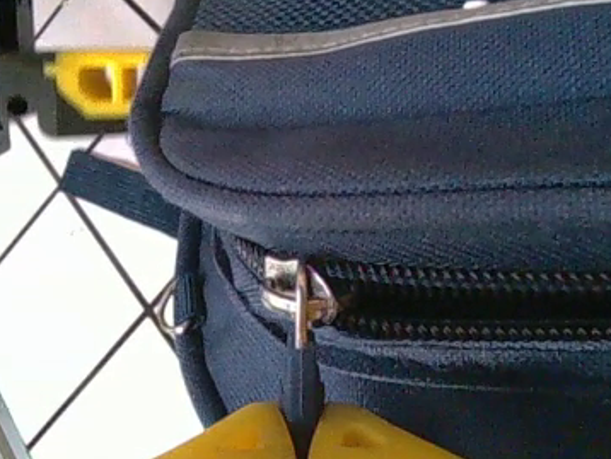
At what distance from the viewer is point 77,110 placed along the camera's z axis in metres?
0.20

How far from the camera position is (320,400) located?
0.09 meters

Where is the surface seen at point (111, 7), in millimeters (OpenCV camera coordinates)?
(-114, -131, 387)

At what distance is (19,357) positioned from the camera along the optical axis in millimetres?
359

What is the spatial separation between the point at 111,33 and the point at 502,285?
34.0 centimetres

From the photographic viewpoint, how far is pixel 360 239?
0.10 m

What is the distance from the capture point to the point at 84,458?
325 millimetres

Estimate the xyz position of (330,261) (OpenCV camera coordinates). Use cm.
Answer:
(0.4, 0.5, 10.0)

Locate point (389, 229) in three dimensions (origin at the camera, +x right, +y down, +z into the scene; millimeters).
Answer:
(12, 0, 94)

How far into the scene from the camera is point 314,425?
0.08 meters

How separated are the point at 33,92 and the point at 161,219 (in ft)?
0.47

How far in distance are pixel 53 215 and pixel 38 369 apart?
0.273 ft

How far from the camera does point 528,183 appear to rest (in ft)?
0.28

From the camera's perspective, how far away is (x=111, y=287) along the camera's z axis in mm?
340

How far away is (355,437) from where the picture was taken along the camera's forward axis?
0.08 metres
